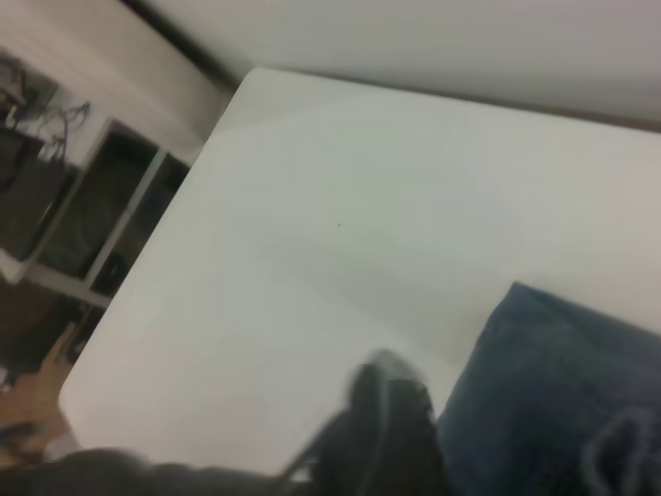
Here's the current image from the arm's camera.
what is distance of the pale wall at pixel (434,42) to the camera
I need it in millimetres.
620
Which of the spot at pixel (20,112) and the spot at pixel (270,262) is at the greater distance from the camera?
spot at pixel (20,112)
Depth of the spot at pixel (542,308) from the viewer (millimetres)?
493
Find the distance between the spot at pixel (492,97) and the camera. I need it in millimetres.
669
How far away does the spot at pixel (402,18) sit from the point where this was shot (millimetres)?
605
